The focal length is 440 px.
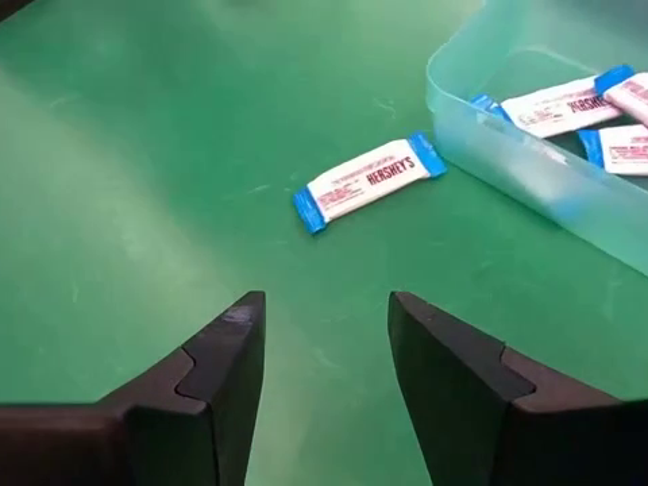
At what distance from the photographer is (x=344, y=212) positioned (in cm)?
27.5

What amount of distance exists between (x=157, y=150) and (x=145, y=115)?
0.132 feet

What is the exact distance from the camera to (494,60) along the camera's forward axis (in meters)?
0.298

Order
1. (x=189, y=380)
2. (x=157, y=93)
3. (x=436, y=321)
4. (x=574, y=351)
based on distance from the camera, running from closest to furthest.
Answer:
(x=189, y=380) → (x=436, y=321) → (x=574, y=351) → (x=157, y=93)

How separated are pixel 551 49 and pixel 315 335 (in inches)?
9.85

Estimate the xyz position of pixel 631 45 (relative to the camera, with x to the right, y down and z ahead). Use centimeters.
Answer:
(18.4, -11.9, 27.3)

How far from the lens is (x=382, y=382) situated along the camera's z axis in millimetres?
238

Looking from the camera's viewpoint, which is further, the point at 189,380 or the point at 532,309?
the point at 532,309

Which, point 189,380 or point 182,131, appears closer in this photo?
point 189,380

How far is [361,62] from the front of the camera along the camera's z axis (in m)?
0.332

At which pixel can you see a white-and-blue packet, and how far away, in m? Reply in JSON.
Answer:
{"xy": [369, 181], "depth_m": 0.278}

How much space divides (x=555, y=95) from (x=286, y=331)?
0.219 meters

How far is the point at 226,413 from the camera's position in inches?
2.52

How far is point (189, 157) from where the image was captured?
12.58 inches

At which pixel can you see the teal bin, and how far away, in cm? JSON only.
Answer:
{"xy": [569, 189], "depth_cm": 22.5}

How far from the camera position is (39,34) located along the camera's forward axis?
1.348 feet

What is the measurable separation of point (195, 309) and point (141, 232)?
2.89 inches

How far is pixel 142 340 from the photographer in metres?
0.267

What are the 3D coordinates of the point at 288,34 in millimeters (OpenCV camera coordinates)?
(-29, -170, 356)
